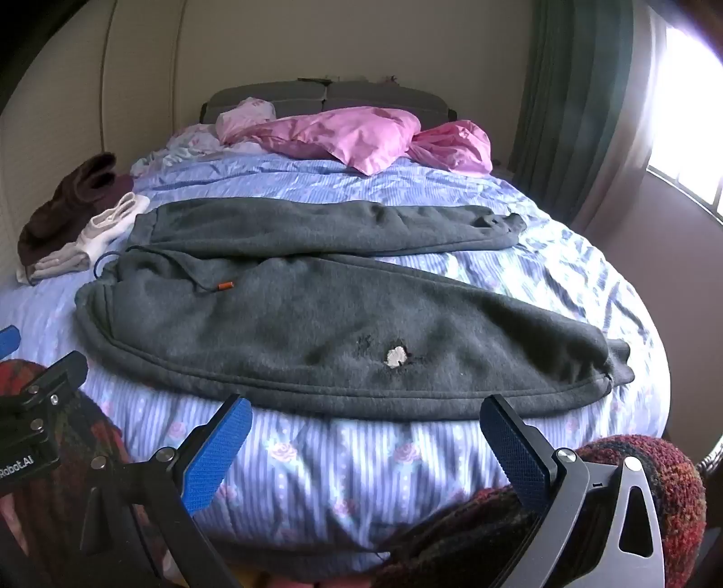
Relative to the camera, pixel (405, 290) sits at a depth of 320 millimeters.
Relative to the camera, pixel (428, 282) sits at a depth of 327 millimeters.
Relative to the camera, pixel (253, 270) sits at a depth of 296 millimeters.
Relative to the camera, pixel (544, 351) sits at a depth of 263 millimeters.
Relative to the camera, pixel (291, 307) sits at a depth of 279 millimeters.
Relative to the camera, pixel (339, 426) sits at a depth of 216 millimeters.
